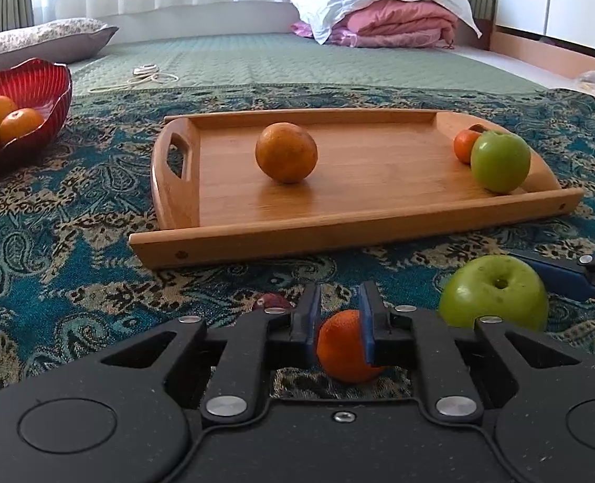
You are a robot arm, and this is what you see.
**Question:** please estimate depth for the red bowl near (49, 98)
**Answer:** About 17.8 inches.

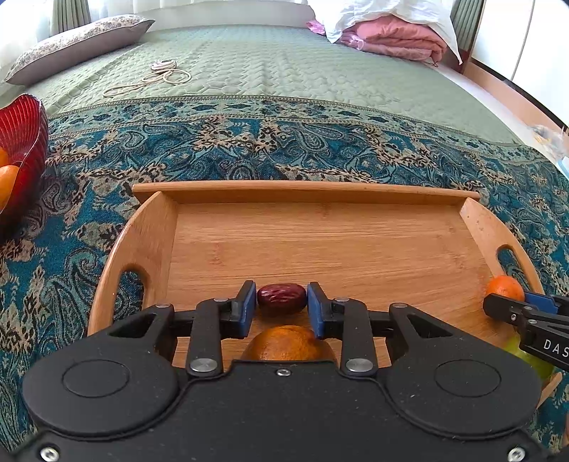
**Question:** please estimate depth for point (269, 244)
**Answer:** About 8.0 inches.

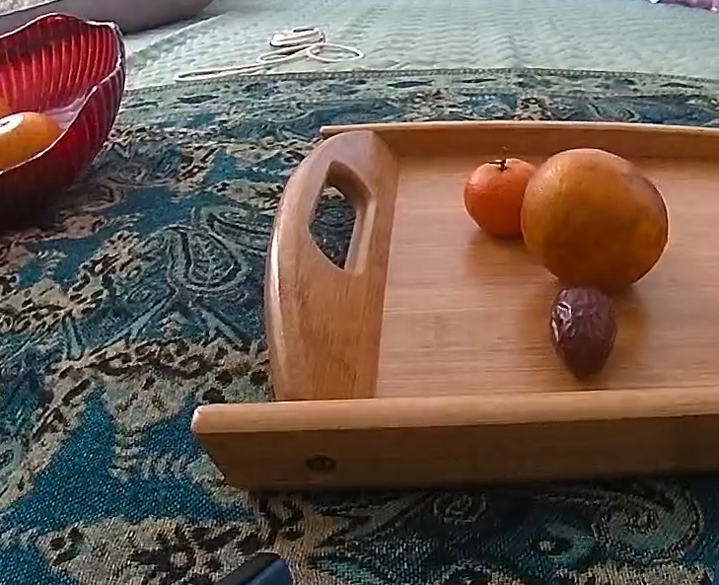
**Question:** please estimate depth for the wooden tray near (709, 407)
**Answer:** About 6.5 inches.

